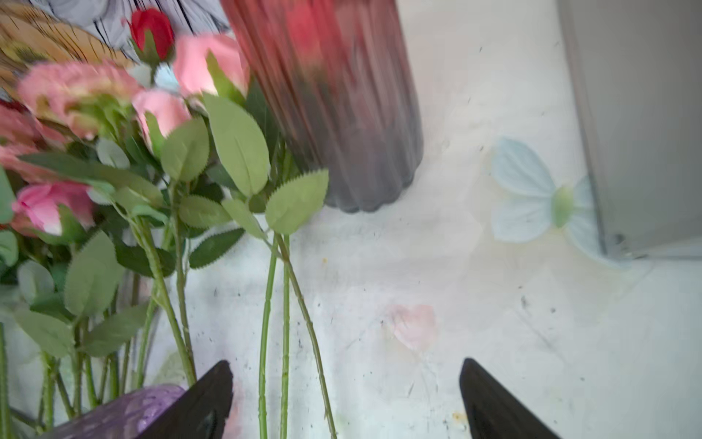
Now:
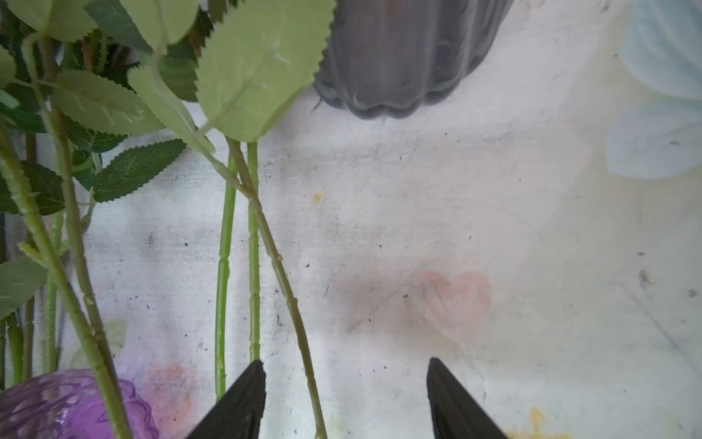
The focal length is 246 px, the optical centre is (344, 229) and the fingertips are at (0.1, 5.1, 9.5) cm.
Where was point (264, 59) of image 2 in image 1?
[296, 200]
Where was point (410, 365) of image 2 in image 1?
[387, 370]
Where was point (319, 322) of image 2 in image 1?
[326, 343]
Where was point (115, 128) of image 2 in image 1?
[203, 224]
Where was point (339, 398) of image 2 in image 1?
[341, 397]
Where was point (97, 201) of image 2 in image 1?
[191, 268]
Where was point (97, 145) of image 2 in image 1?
[191, 234]
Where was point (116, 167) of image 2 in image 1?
[202, 247]
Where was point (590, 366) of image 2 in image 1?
[500, 362]
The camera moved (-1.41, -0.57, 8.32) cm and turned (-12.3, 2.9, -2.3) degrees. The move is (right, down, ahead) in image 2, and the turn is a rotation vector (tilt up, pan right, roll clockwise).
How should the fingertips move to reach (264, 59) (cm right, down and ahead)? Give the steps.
Match in image 1: (296, 200)
Lens distortion: small
Corrected for the turn = (296, 200) rotated by (12.3, -2.9, 2.3) degrees = (282, 141)
Disparity in y = 141 − 59 = 82 px
Pixels from centre = 141 − 229 = -88 px
Depth = (focal length × move down − pixels from centre × move ahead) ÷ disparity = (246 × (-0.57) − (-88) × 8.32) ÷ 82 = (-140.22 − (-732.16)) ÷ 82 = 591.94 ÷ 82 = 7.2 cm
Right of the camera ≈ -2.4 cm
Down from the camera ≈ -4.7 cm
From the fingertips = (right, down, depth) − fingertips = (-2.4, -4.7, 7.2) − (0.1, 5.1, 9.5) = (-2.5, -9.8, -2.3) cm
Between the fingers? no
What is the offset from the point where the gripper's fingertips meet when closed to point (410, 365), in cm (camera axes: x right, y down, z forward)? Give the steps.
Match in image 1: (387, 370)
Lens distortion: small
Corrected for the turn = (387, 370) rotated by (12.3, -2.9, 2.3) degrees = (367, 307)
Disparity in y = 307 − 365 = -58 px
Pixels from centre = 307 − 229 = 78 px
Depth = (focal length × move down − pixels from centre × move ahead) ÷ disparity = (246 × (-0.57) − 78 × 8.32) ÷ (-58) = (-140.22 − 648.96) ÷ (-58) = -789.18 ÷ (-58) = 13.6 cm
Right of the camera ≈ 3.6 cm
Down from the camera ≈ 7.0 cm
From the fingertips = (right, down, depth) − fingertips = (3.6, 7.0, 13.6) − (0.1, 5.1, 9.5) = (3.5, 1.9, 4.1) cm
Between the fingers? no
